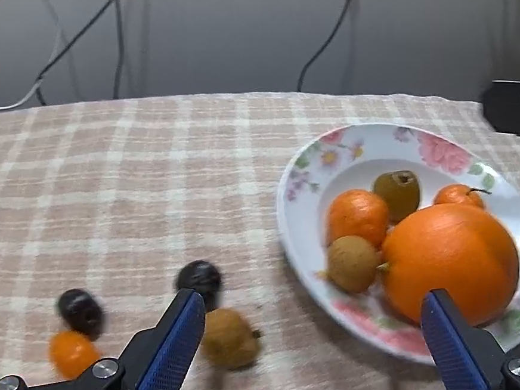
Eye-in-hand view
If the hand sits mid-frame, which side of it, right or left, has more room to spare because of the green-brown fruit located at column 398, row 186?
Left.

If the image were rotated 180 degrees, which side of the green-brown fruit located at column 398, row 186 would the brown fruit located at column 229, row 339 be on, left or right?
Right.

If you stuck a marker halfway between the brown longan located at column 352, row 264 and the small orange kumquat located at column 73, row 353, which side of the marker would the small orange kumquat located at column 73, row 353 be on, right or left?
Left.

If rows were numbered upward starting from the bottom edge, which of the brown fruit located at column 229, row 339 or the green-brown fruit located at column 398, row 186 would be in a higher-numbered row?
The green-brown fruit.

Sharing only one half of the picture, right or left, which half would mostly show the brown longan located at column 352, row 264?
Right.

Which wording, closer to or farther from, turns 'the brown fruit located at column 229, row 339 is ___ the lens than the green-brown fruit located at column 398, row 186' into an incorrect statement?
Farther from.

